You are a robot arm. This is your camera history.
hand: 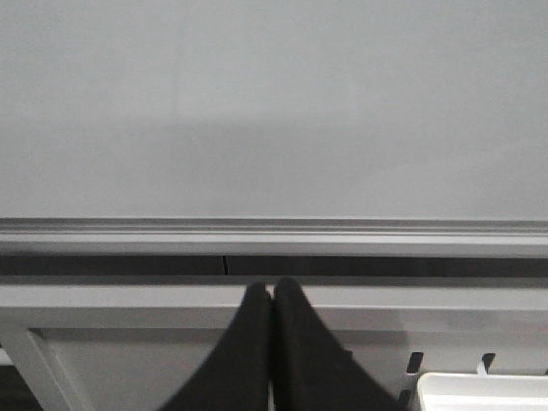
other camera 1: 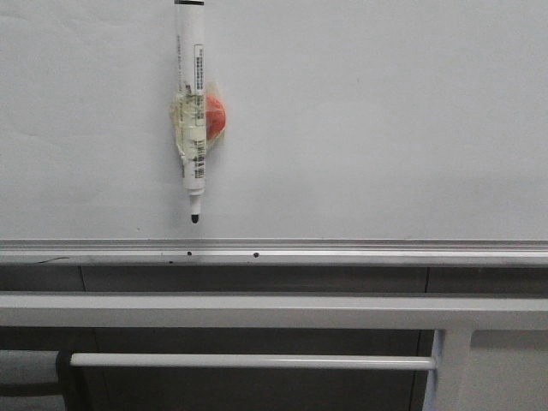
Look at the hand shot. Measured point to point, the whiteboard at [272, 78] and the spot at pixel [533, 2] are 94 mm apart.
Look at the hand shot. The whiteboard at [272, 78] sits 180 mm from the camera.
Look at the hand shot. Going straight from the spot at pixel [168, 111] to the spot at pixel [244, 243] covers 75 mm.
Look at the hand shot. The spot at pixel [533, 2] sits 164 mm from the camera.
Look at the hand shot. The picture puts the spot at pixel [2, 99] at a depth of 182 mm.
